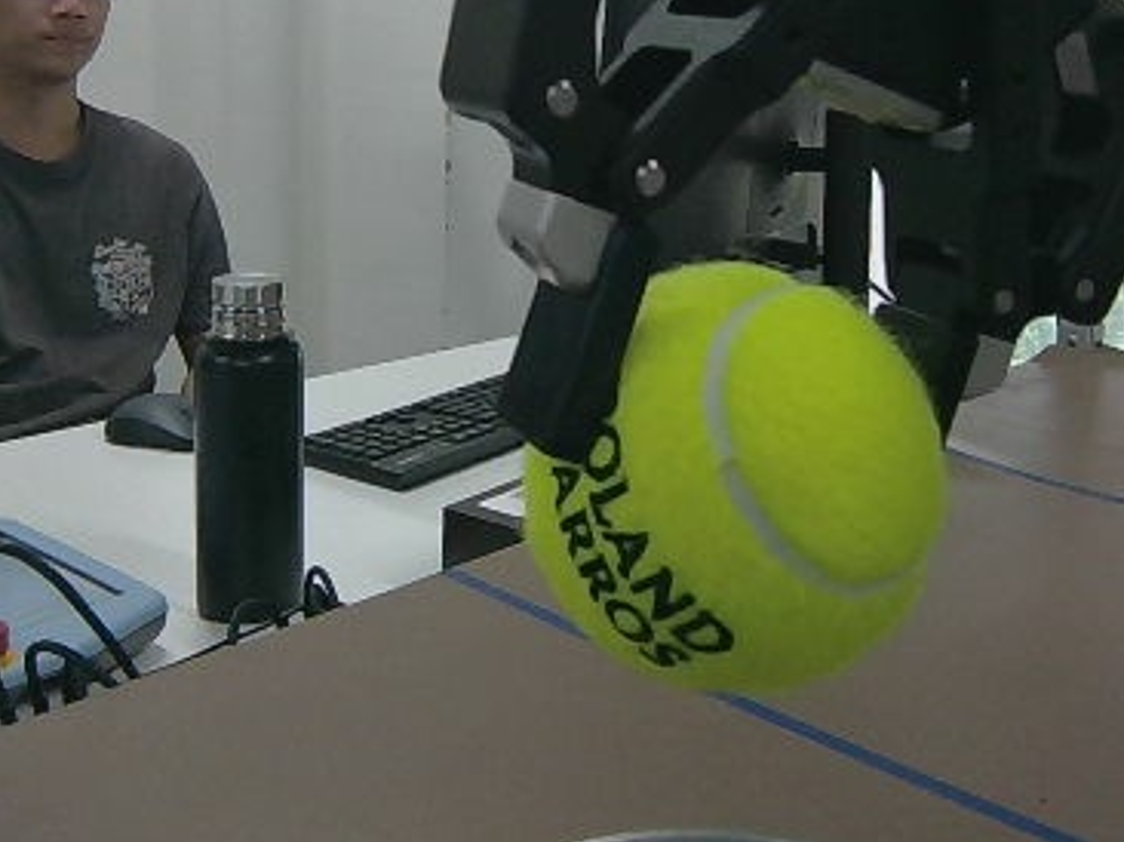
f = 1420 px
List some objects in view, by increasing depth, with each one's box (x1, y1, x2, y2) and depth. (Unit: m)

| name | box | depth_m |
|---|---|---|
| black bottle | [193, 273, 304, 624] | 0.920 |
| black keyboard | [304, 375, 522, 492] | 1.288 |
| black computer mouse | [104, 390, 193, 452] | 1.307 |

